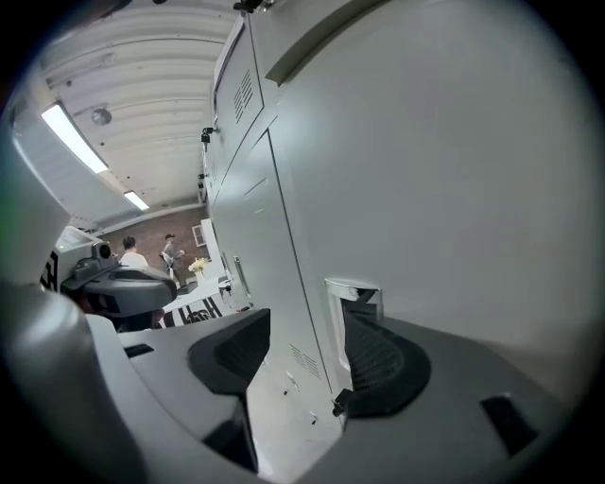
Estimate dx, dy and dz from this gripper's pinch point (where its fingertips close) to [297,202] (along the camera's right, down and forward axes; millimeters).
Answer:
(1, -85, 9)

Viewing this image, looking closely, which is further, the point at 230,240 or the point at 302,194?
the point at 230,240

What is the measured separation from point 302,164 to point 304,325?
17.9cm

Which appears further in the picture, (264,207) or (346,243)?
(264,207)

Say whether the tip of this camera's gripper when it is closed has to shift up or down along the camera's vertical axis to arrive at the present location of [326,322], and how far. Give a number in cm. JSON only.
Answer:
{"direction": "down", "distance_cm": 2.8}

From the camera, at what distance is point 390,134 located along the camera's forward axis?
51mm

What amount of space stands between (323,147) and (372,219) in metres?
0.054

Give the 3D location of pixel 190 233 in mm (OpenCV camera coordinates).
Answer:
(-3487, -235, 3706)

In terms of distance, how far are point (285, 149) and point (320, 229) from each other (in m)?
0.076

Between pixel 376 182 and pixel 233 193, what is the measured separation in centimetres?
26.0

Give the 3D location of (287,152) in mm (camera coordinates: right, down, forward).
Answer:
(-14, -74, 107)

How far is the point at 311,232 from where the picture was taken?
111mm

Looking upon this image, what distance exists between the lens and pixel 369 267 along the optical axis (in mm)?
79

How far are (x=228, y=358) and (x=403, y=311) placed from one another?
0.300 feet

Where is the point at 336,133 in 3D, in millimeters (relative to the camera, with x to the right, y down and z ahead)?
(19, -63, 71)

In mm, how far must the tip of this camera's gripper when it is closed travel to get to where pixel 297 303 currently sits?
63

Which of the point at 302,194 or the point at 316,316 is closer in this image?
the point at 302,194

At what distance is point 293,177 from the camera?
4.37 inches

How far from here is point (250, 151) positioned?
0.515 feet

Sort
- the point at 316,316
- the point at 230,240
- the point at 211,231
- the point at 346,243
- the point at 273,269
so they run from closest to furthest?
the point at 346,243 → the point at 316,316 → the point at 273,269 → the point at 230,240 → the point at 211,231

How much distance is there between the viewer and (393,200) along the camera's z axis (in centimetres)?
6.0

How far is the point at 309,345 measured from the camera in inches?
6.96

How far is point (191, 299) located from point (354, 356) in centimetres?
186.1

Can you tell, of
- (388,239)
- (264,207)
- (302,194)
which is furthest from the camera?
(264,207)

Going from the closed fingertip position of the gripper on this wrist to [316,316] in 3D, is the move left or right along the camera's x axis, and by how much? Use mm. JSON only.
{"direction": "right", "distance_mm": 20}

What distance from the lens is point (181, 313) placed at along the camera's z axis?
1272 mm

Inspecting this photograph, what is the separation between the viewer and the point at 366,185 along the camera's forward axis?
0.068 metres
